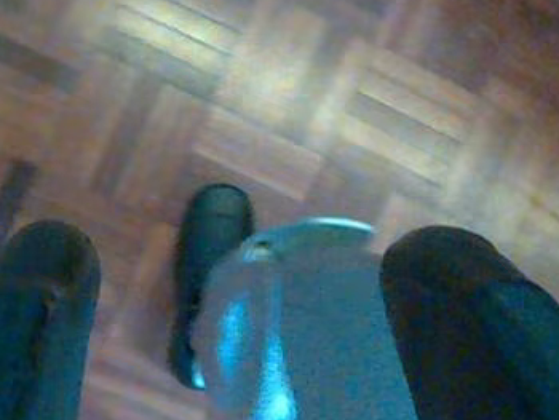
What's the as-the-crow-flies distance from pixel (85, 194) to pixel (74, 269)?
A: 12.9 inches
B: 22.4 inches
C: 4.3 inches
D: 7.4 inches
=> B: 22.4 inches
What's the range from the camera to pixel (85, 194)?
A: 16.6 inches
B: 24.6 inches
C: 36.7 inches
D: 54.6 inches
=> B: 24.6 inches
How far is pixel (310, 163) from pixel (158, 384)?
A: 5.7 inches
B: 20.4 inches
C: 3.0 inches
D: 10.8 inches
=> D: 10.8 inches
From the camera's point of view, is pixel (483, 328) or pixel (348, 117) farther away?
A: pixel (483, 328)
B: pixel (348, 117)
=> B: pixel (348, 117)
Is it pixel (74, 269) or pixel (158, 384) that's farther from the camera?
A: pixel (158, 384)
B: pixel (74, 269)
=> A: pixel (158, 384)
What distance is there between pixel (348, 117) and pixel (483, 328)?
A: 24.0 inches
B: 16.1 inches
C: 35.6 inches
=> A: 24.0 inches
